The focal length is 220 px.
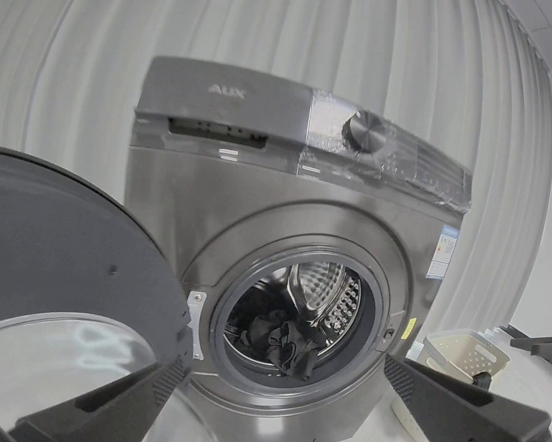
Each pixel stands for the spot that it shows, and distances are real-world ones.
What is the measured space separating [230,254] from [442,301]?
45.04 inches

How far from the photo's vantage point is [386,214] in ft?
1.03

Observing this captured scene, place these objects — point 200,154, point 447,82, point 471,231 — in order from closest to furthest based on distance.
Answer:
point 200,154 → point 447,82 → point 471,231

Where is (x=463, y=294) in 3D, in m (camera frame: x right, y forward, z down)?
(1.075, 0.932, 0.380)

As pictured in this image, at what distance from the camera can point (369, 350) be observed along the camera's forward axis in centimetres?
37.6

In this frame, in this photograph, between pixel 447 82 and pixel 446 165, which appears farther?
pixel 447 82

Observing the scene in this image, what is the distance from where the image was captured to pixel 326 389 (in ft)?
1.28

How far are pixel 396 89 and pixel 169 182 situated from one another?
2.886 ft

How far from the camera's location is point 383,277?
353 millimetres

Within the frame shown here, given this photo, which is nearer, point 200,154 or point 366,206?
point 200,154

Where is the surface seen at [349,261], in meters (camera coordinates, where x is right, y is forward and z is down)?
(0.114, 0.319, 0.061)

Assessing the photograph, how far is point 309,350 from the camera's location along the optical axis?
448 millimetres

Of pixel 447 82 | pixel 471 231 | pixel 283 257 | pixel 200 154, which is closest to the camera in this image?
pixel 200 154

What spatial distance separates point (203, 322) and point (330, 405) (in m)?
0.37

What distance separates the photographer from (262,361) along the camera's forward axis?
42.1 centimetres

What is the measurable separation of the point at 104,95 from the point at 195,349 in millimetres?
741

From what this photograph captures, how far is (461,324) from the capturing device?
951mm

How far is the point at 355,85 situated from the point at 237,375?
0.93m

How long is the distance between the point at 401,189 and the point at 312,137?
16.4cm

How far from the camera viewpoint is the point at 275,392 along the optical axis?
0.35m

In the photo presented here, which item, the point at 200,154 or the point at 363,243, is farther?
the point at 363,243

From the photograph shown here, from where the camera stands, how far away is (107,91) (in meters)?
0.51

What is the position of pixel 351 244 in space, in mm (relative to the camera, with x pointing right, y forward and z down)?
(118, 325, 35)
